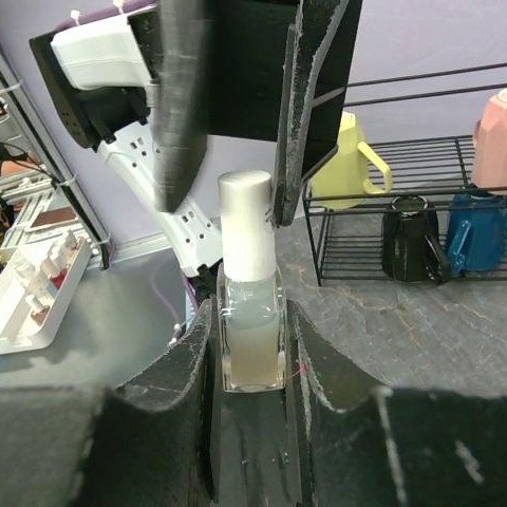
Smaller in real life: the white cap at pixel (245, 190) or the bottle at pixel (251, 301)?
The white cap.
In the image, to move the white cap at pixel (245, 190) to the bottle, is the direction down or up?
Down.
